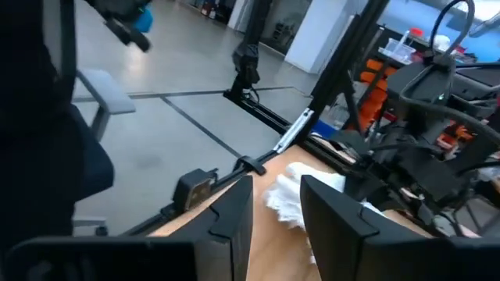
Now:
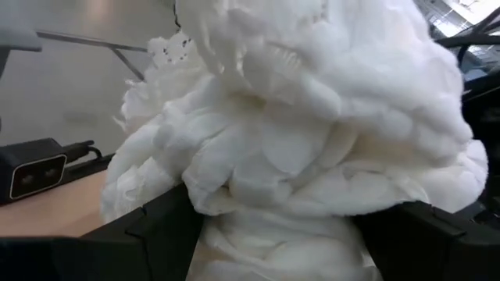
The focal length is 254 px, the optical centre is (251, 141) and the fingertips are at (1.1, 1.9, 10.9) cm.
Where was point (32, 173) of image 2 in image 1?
[196, 192]
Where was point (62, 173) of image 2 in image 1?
[208, 191]
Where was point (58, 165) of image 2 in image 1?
[207, 185]
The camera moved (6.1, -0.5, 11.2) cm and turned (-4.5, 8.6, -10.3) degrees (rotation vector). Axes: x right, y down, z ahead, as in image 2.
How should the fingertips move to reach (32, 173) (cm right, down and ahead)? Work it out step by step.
Same point in image 1: (196, 192)
Lens distortion: small
Without the rotation = (196, 192) rotated by (4.5, -8.6, 10.3) degrees = (149, 159)
Shift in x = 149 - 32 = 117 px
Pixels from centre = 149 - 251 = -102 px
Depth = (focal length * move right - pixels from centre * move ahead) / shift = (254 * 6.1 - (-102) * 11.2) / 117 = (1549.4 - (-1142.4)) / 117 = 2691.8 / 117 = 23.0 cm
Right of the camera ~ -20.1 cm
Down from the camera ~ 2.9 cm
From the fingertips = (right, down, depth) - fingertips = (-20.1, 2.9, 23.0) - (1.1, 1.9, 10.9) = (-21.2, 1.0, 12.1) cm
If I closed now, would that point be between the fingertips? no
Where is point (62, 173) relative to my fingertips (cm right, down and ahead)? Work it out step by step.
Same point in image 1: (208, 191)
Lens distortion: small
Without the rotation = (208, 191) rotated by (4.5, -8.6, 10.3) degrees = (162, 160)
Shift in x = 162 - 62 = 100 px
Pixels from centre = 162 - 251 = -89 px
Depth = (focal length * move right - pixels from centre * move ahead) / shift = (254 * 6.1 - (-89) * 11.2) / 100 = (1549.4 - (-996.8)) / 100 = 2546.2 / 100 = 25.5 cm
Right of the camera ~ -19.3 cm
Down from the camera ~ 3.3 cm
From the fingertips = (right, down, depth) - fingertips = (-19.3, 3.3, 25.5) - (1.1, 1.9, 10.9) = (-20.4, 1.4, 14.6) cm
If I closed now, would that point be between the fingertips? no
